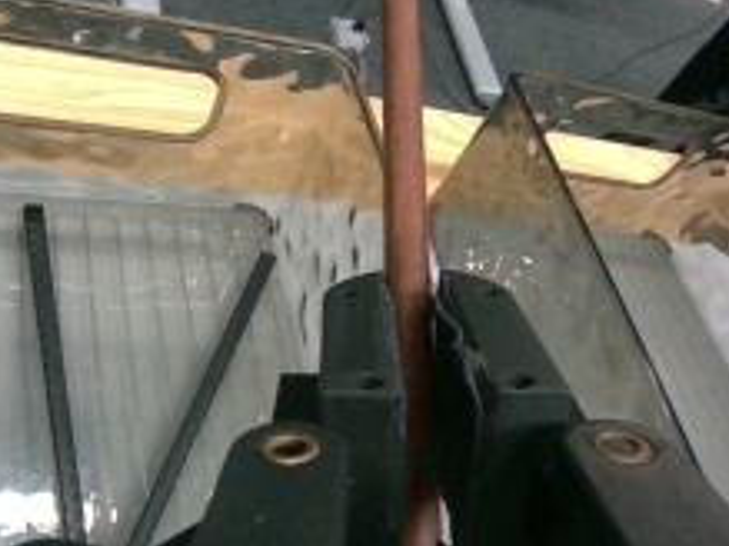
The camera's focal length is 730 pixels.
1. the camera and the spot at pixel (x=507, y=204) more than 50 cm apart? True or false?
False.
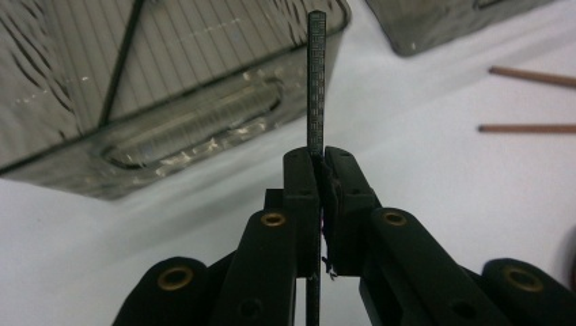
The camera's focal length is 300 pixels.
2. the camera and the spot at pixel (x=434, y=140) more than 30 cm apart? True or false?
False.
